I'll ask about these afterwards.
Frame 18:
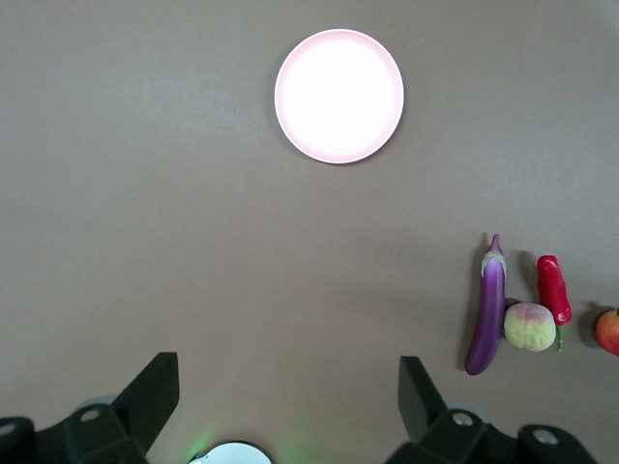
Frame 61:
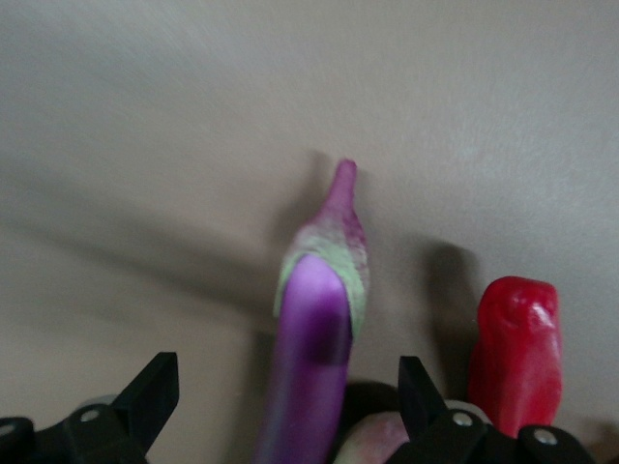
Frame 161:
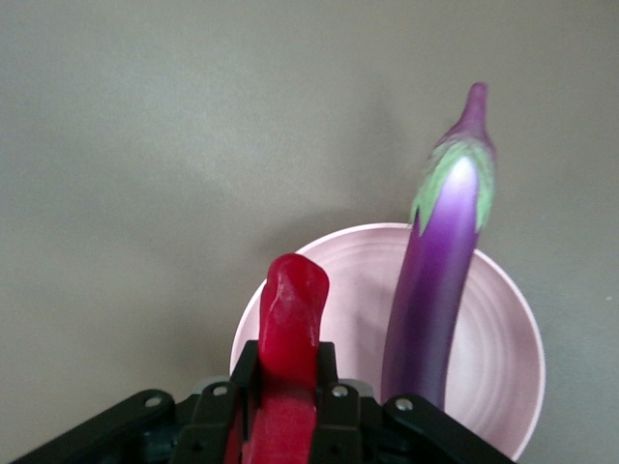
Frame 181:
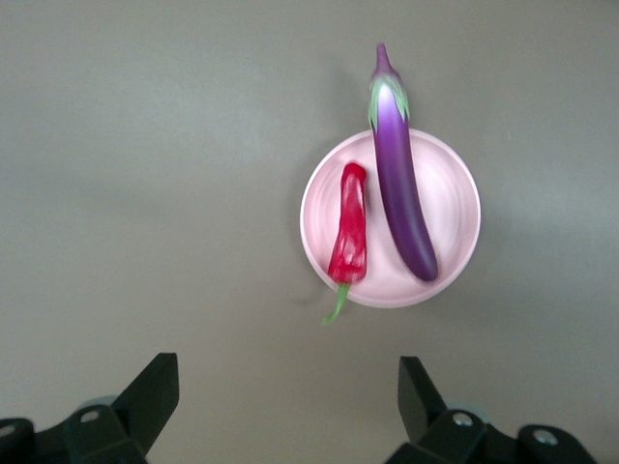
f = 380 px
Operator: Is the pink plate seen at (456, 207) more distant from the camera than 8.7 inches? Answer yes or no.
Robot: Yes
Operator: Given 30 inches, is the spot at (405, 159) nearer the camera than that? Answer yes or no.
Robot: Yes
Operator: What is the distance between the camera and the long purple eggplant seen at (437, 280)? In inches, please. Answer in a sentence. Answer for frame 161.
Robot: The camera is 7.5 inches from the long purple eggplant seen at (437, 280).
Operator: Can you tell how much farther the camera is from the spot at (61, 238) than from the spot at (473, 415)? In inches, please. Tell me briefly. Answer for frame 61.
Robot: 2.7 inches.
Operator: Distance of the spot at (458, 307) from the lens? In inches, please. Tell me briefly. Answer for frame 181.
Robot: Depth: 17.9 inches.
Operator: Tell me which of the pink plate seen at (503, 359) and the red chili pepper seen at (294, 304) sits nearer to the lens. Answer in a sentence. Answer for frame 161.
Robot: The closer one is the red chili pepper.
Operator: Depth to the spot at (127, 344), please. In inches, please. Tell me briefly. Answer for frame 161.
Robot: About 10.4 inches.
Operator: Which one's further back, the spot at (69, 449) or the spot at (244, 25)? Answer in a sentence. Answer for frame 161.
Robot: It's the spot at (244, 25).
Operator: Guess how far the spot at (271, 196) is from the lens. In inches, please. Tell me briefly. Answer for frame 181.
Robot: Depth: 17.6 inches.
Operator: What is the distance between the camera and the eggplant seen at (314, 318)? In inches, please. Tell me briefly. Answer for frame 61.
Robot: 5.8 inches.
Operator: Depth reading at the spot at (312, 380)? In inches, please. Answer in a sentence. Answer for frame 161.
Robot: The spot at (312, 380) sits about 5.3 inches away.
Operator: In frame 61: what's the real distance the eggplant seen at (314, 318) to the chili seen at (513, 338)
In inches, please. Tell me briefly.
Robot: 3.4 inches or so.
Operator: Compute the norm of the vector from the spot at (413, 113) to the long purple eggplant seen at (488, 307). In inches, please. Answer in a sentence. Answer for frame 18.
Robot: It comes to 13.5 inches.
